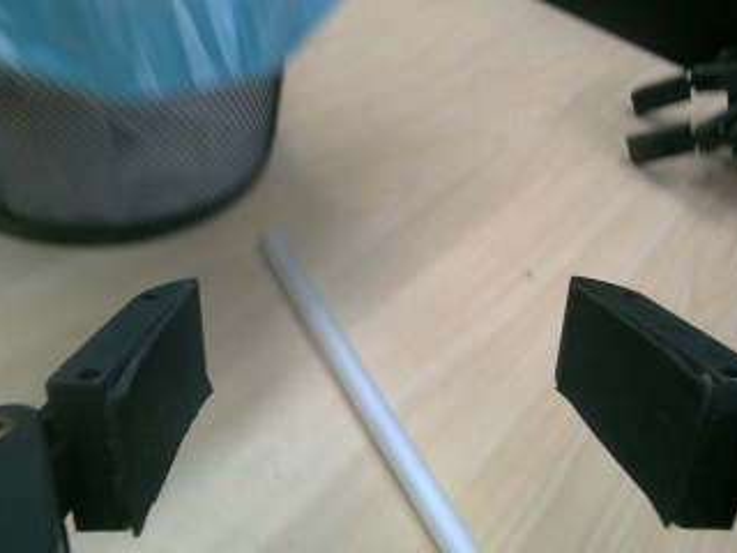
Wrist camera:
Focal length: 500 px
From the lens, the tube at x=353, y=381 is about 21.9 centimetres away.
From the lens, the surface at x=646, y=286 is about 30.0 centimetres away.
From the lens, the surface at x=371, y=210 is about 29.5 centimetres away.
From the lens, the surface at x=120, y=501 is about 6.6 centimetres away.
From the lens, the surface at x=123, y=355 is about 6.9 centimetres away.
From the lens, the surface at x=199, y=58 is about 13.2 centimetres away.
